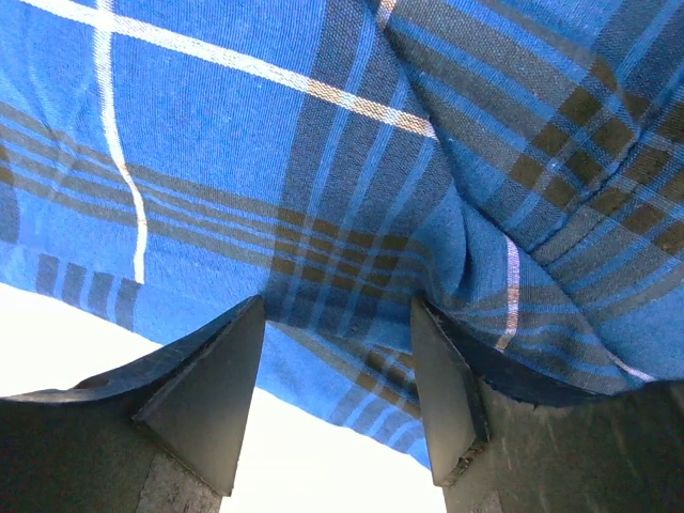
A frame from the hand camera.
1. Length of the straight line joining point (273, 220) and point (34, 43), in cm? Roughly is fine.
7cm
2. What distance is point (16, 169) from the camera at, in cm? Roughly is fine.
14cm
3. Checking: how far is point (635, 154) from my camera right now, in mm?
103mm
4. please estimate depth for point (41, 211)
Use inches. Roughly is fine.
6in
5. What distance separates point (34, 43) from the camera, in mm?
104mm
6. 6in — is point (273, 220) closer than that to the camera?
yep
